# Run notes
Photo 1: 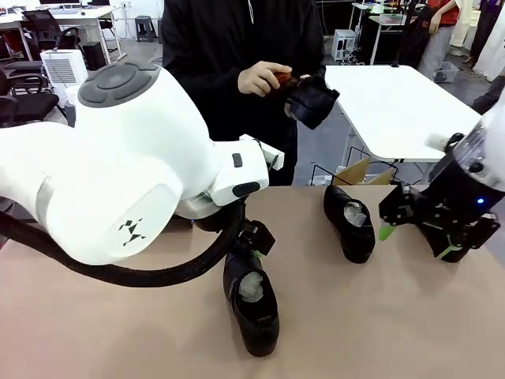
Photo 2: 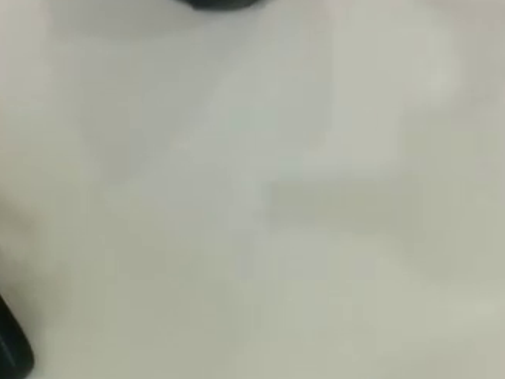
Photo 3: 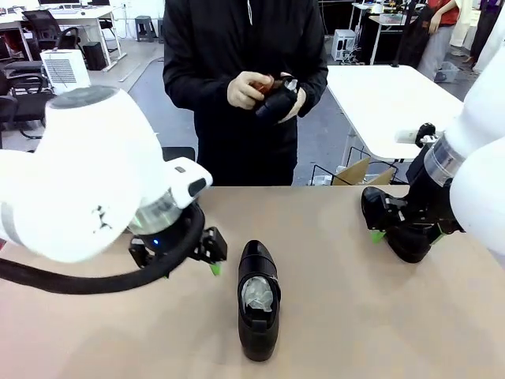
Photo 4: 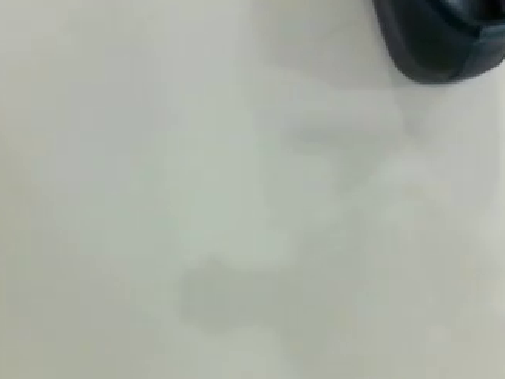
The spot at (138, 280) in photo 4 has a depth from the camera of 0.348 meters.
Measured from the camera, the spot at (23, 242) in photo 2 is 0.372 meters away.
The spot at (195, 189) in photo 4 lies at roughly 0.349 meters from the camera.
